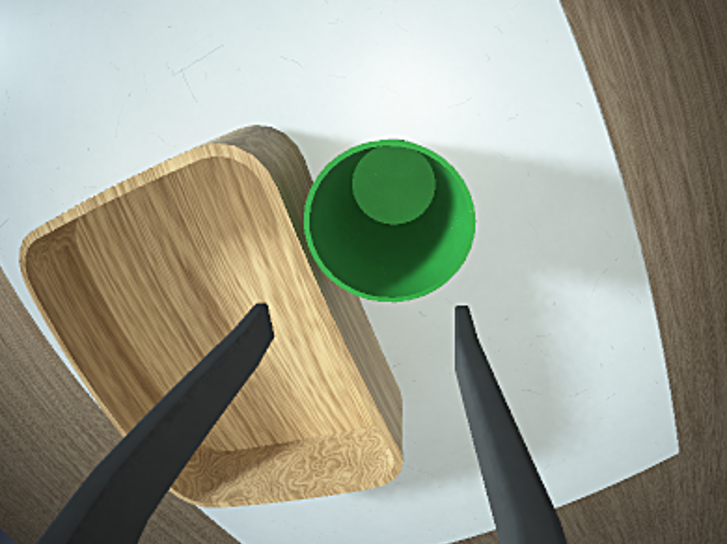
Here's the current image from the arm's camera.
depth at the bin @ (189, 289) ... 37 cm
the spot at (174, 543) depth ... 226 cm
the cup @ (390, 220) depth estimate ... 33 cm
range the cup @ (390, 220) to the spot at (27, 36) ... 36 cm
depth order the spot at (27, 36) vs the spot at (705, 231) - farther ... The spot at (705, 231)
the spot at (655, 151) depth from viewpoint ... 114 cm
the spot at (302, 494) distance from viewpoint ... 37 cm
